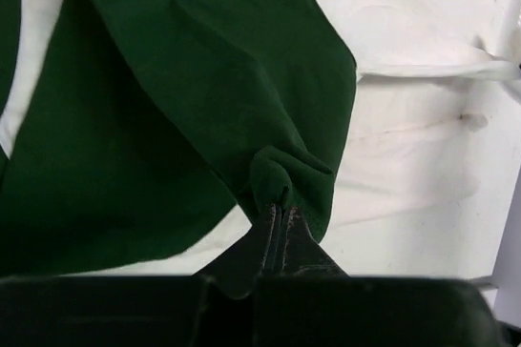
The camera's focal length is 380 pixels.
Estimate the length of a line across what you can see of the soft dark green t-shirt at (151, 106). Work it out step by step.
True span ≈ 23.9 cm
Endpoints: (30, 106), (351, 106)
Span in the image = 351 - 30 = 321 px
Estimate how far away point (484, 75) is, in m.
0.53
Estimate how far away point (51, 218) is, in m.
0.24
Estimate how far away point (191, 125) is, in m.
0.22
